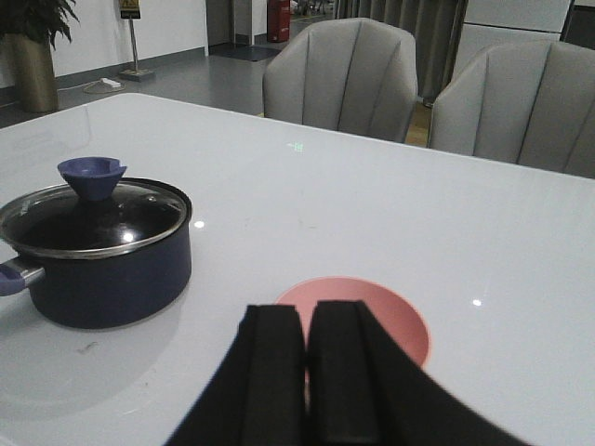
Determine the distance from point <43, 342> to point <301, 142>. Answer in centimetres. Number only.
Answer: 59.8
Looking at this photo, what's the depth of point <575, 247>? Answer in centimetres. Number only.
Answer: 60.9
Find the difference in distance from the camera, point <477, 178> versus point <208, 288>. Answer in centimetres. Number only.
Answer: 28.2
Please determine how far apart point <281, 123> and point <208, 288> are. Answer in centimetres. Number only.
Answer: 58.3
Find the depth of point <301, 142>. Answer in centimetres. Number only.
Answer: 90.9
Range to point <43, 342>? Answer in centimetres. Number only.
Answer: 43.0
What is the depth value of point <281, 123>? Answer in centimetres. Number only.
Answer: 101.2
